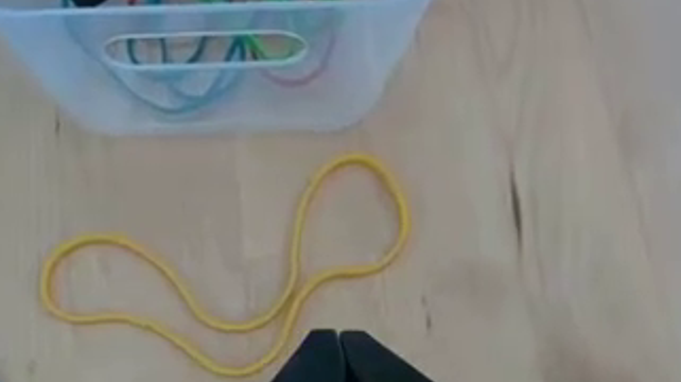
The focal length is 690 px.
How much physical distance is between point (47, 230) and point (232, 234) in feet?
0.218

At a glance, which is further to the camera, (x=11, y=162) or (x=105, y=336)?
(x=11, y=162)

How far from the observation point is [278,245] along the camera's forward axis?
0.791ft

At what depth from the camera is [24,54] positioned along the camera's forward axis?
19.3 centimetres

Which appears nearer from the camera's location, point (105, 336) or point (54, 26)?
point (54, 26)

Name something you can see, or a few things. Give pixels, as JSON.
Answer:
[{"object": "yellow rubber band", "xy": [232, 327]}]

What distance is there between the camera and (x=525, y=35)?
0.286 m

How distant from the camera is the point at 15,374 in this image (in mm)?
214

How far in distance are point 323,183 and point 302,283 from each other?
0.038m

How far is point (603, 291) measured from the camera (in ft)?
0.805

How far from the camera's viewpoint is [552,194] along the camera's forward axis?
25.9 centimetres

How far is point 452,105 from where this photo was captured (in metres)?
0.270

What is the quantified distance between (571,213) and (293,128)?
0.104 m

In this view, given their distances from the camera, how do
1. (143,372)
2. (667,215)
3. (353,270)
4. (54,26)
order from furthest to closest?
1. (667,215)
2. (353,270)
3. (143,372)
4. (54,26)

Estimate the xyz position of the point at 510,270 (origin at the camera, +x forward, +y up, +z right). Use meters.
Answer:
(0.245, -0.028, 0.058)

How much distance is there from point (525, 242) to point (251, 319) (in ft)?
0.327

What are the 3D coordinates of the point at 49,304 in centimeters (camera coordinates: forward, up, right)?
(22.3, -3.9, -10.0)

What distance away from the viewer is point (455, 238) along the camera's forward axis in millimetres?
248
